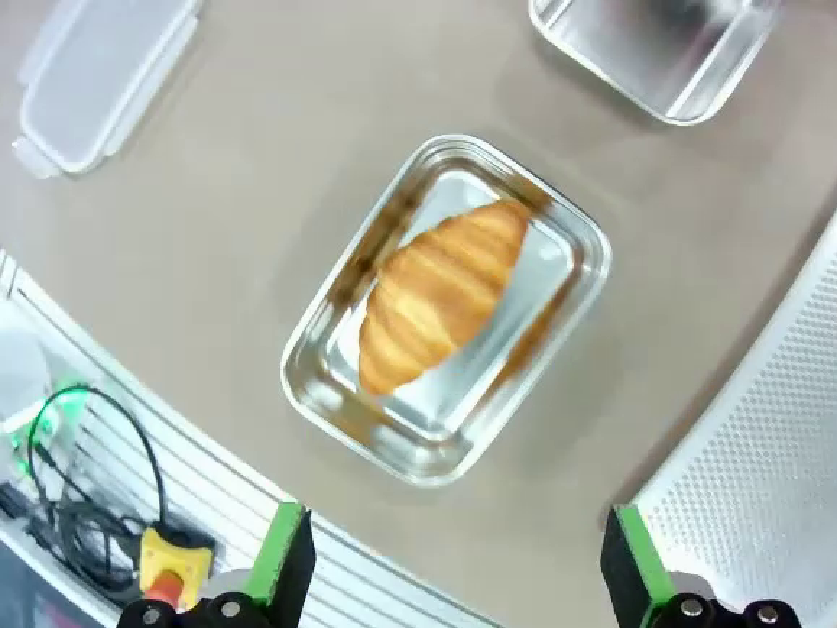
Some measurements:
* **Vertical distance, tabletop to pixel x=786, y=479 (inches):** 0.0
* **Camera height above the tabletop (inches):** 13.3
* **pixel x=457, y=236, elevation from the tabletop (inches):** 1.3
